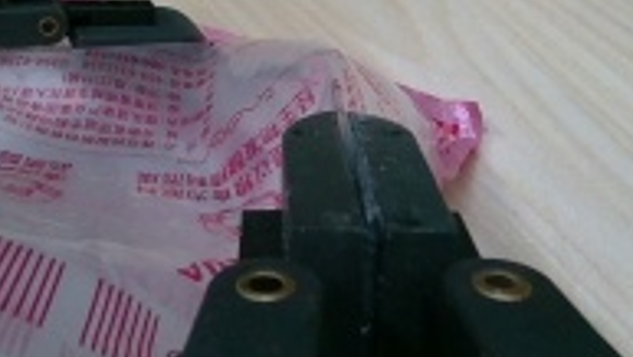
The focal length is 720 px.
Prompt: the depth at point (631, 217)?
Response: 232 mm.

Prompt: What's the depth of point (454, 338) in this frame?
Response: 70 mm.

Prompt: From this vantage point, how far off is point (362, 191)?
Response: 91 mm.

